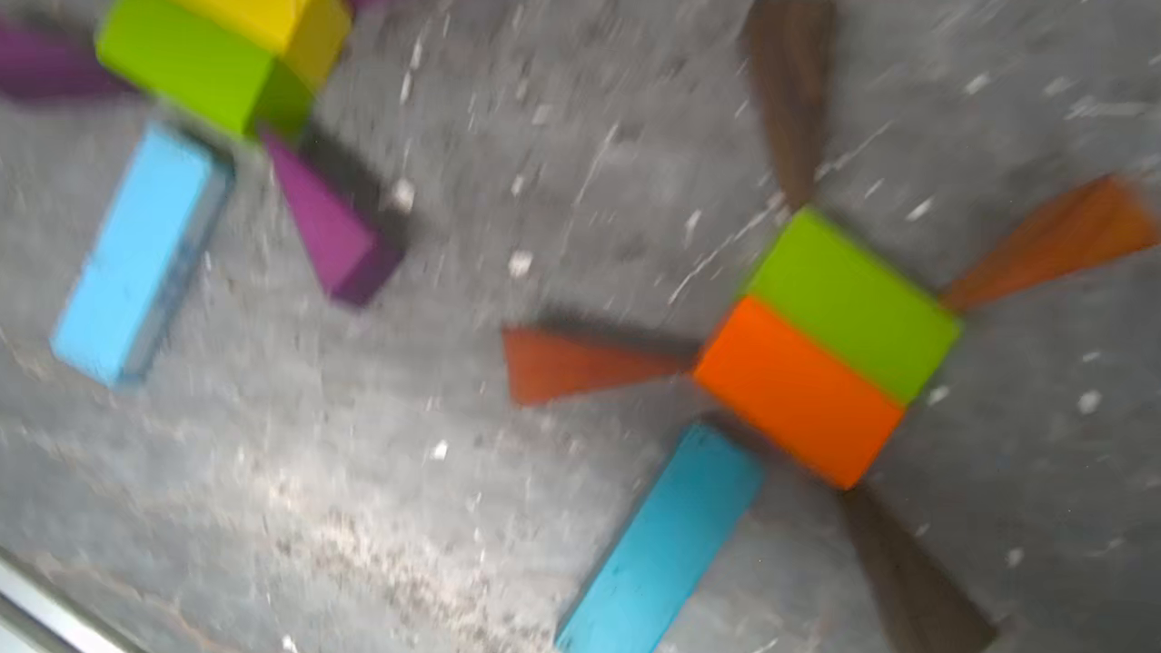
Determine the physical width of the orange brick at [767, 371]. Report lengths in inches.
1.2 inches
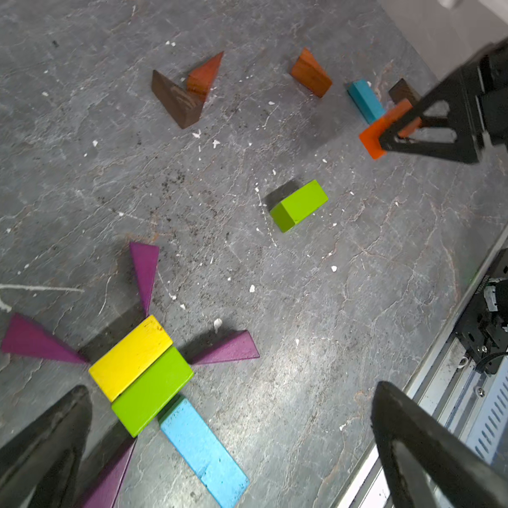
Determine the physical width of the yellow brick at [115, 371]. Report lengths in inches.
1.1 inches
